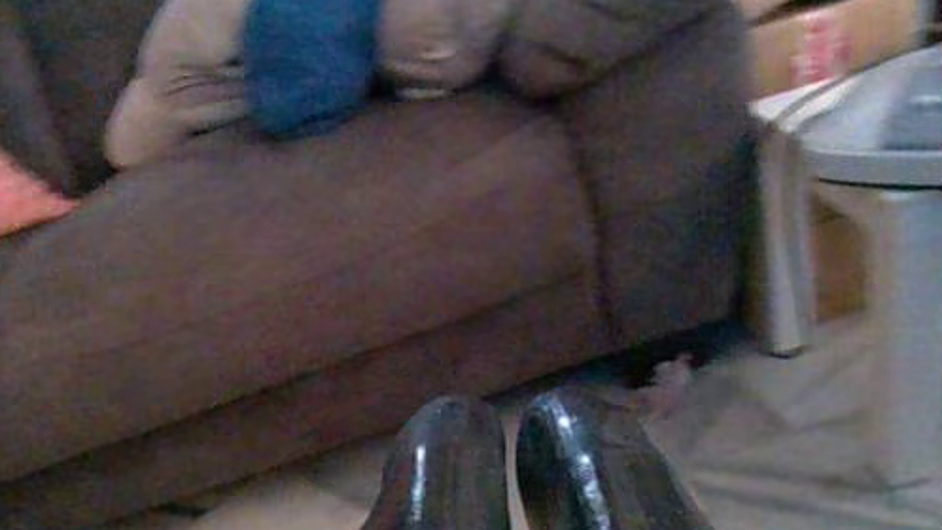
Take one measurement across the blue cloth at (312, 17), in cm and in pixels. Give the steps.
Physical span: about 14.6 cm
Edges: (252, 1), (376, 36)
Apparent span = sqrt((376 - 252)^2 + (36 - 1)^2) = 129 px
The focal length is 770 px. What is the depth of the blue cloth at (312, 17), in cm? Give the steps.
Distance = focal length * physical span / apparent span = 770 * 14.6 / 129 = 87.1 cm
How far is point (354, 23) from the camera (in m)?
0.876
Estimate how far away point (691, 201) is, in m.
0.913
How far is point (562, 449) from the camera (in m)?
0.081
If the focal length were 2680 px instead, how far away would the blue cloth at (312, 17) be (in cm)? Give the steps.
Distance = focal length * physical span / apparent span = 2680 * 14.6 / 129 = 303.3 cm
